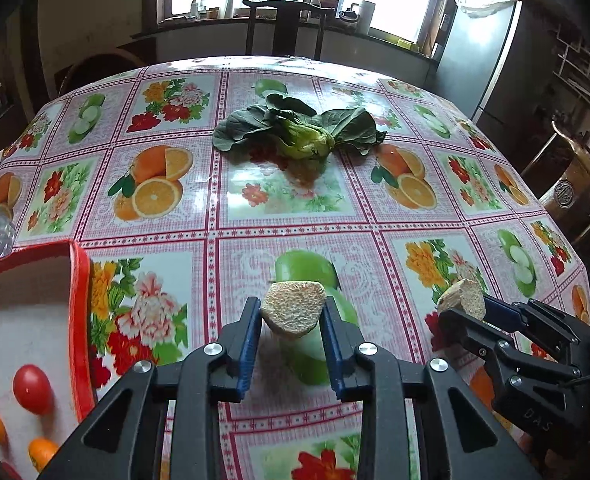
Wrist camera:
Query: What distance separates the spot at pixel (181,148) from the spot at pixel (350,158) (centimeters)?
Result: About 16.7 centimeters, straight-line.
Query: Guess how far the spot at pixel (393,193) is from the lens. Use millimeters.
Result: About 214 millimeters.
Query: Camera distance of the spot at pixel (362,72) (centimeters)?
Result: The depth is 33.1 centimeters.
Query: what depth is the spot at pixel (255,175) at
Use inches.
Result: Its depth is about 7.8 inches.
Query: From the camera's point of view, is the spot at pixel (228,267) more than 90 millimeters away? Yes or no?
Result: yes
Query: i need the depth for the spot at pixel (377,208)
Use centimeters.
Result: It's about 19.8 centimeters away.
